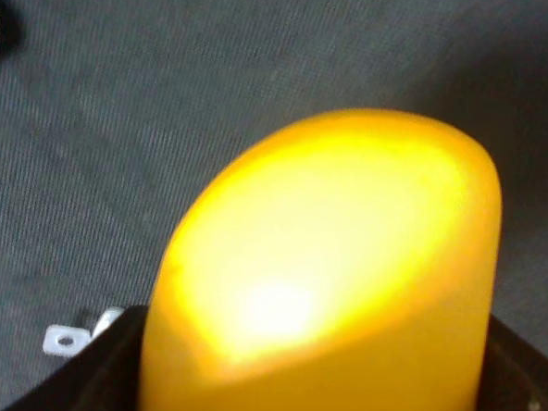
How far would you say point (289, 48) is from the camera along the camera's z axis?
22.8 cm

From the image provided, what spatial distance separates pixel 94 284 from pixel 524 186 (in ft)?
0.671

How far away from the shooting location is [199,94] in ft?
0.779

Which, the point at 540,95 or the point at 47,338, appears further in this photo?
the point at 47,338

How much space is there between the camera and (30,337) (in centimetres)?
29.3

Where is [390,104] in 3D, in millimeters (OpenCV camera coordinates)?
(49, -42, 235)

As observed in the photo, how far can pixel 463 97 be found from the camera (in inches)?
9.15

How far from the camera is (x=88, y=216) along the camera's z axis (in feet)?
0.863

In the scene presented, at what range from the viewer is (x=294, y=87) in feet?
0.769

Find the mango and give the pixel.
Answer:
(322,267)

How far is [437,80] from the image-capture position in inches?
9.06

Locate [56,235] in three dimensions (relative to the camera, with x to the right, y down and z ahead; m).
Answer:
(-0.102, 0.014, 0.268)

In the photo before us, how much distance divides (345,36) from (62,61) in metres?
0.117

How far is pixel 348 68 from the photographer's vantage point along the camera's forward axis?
0.230 meters

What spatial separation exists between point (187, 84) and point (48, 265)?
0.114 m
